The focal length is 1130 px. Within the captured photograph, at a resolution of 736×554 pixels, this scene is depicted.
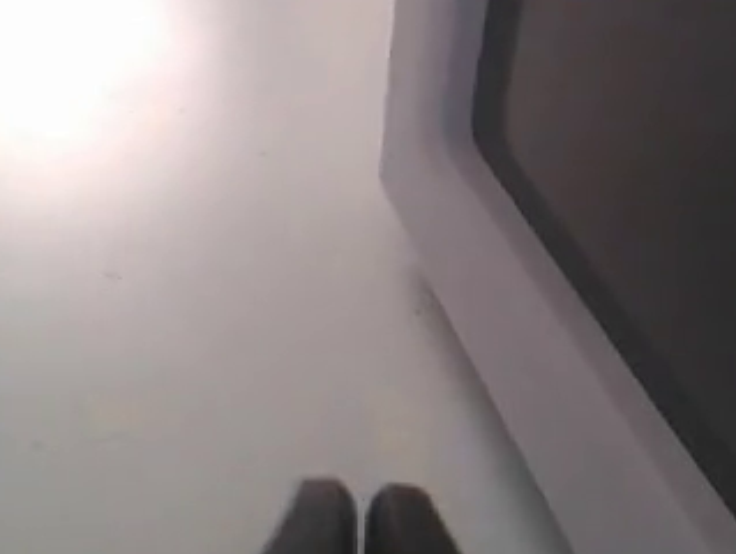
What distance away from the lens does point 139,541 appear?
327 millimetres

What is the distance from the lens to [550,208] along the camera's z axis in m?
0.331

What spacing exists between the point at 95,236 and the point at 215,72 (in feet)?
0.449

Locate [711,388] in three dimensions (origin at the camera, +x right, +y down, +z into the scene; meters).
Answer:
(0.077, 0.025, 0.257)

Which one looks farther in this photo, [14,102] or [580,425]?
[14,102]

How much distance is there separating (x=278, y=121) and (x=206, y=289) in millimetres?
123

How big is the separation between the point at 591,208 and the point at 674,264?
4.4 cm

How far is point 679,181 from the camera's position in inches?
10.14

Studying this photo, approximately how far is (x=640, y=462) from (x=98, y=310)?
20.9 centimetres

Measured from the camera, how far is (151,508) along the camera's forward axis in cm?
33.7

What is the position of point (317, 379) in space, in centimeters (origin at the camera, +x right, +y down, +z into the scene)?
(-1.7, 3.5, 38.4)

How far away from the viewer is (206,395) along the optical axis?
375 millimetres

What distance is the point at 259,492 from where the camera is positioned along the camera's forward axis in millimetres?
345

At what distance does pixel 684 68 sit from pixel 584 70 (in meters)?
0.049

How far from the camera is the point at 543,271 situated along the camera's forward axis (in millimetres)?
327

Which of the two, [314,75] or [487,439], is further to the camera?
[314,75]

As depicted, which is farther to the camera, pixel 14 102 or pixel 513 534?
pixel 14 102

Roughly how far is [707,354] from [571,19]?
0.098 m

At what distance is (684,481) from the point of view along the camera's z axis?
0.267 m

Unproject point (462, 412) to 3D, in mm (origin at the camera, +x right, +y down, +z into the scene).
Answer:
(31, 44, 375)

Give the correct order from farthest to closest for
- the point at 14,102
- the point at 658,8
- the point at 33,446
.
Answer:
the point at 14,102 → the point at 33,446 → the point at 658,8

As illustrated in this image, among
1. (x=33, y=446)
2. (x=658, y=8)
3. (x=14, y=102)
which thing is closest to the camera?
(x=658, y=8)

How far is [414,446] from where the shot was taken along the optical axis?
363mm
